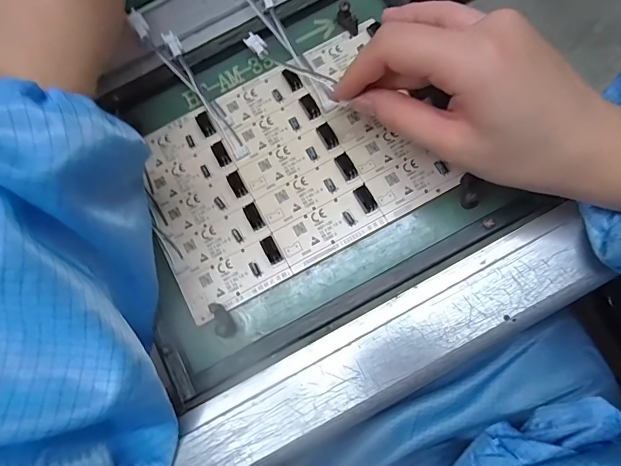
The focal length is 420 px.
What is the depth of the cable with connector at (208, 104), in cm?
27.3
